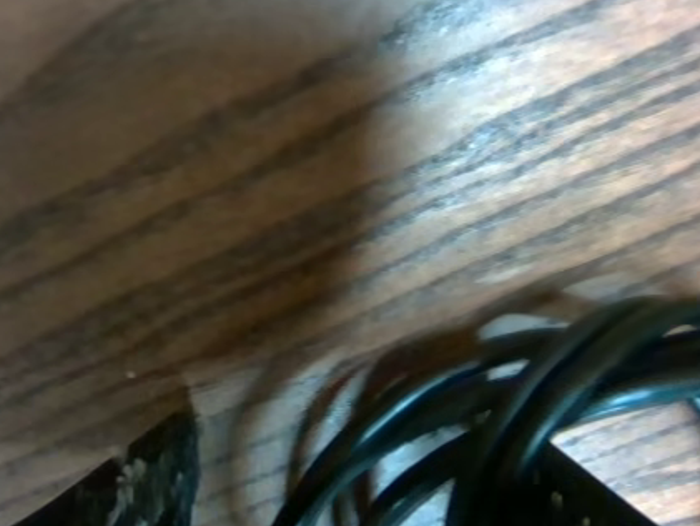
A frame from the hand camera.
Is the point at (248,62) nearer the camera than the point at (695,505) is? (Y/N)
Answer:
Y
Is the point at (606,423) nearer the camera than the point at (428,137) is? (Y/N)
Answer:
N
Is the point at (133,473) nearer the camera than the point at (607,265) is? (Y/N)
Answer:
Y
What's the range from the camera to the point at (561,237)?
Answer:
about 9.0 centimeters
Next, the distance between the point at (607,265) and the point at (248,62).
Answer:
about 6.8 centimeters
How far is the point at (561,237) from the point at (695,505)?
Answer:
about 7.2 centimeters
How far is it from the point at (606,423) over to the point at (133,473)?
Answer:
about 8.5 centimeters
